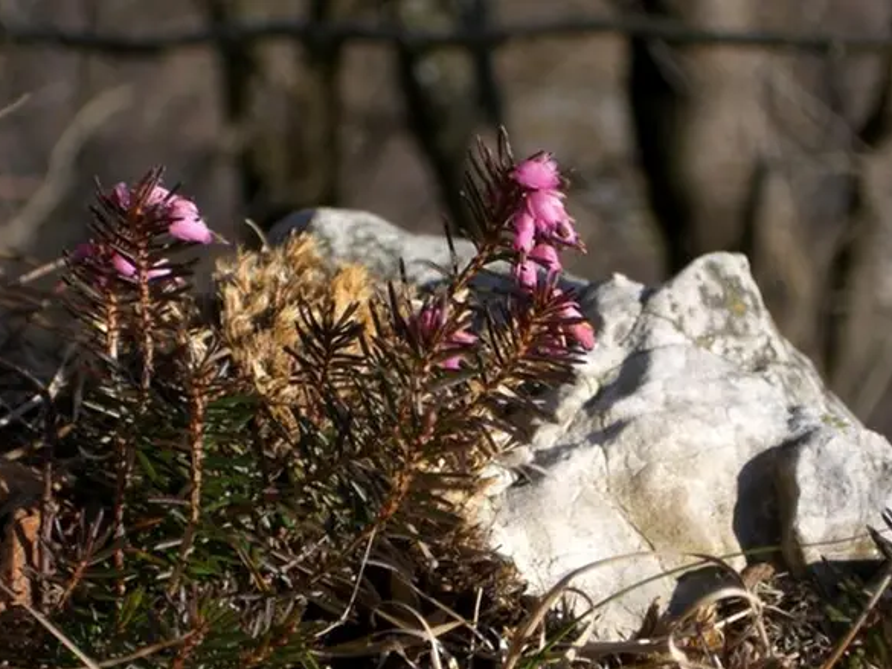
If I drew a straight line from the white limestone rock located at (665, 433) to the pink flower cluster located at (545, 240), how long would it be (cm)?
9.1cm.
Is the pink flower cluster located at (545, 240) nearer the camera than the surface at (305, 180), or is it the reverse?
The pink flower cluster located at (545, 240).
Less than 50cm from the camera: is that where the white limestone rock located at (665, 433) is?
No.
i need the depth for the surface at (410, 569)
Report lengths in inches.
22.8in.
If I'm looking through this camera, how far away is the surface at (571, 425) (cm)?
63.4cm.
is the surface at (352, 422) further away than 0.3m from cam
Yes.
